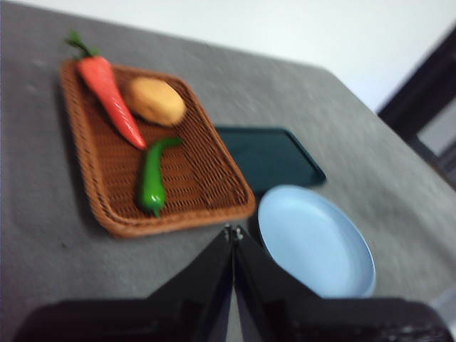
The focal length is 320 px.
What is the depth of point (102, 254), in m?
0.342
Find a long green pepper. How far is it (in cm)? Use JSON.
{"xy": [153, 182], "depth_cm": 38.5}
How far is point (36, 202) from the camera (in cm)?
34.8
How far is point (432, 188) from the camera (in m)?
0.866
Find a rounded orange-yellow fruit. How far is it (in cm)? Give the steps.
Position in the image: (157, 100)
Endpoints: (127, 83), (183, 118)
Apparent span = sqrt((183 - 127)**2 + (118 - 83)**2) = 66 px
Actual span ~ 9.5 cm
Distance = focal length * actual span / apparent span = 320 * 9.5 / 66 = 46.1 cm
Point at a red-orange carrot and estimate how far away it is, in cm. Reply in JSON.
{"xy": [110, 93], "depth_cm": 43.2}
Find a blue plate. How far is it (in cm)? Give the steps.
Position in the image: (313, 243)
Endpoints: (262, 200), (374, 287)
Apparent span = sqrt((374 - 262)**2 + (287 - 200)**2) = 142 px
Actual span ~ 20.2 cm
Distance = focal length * actual span / apparent span = 320 * 20.2 / 142 = 45.5 cm
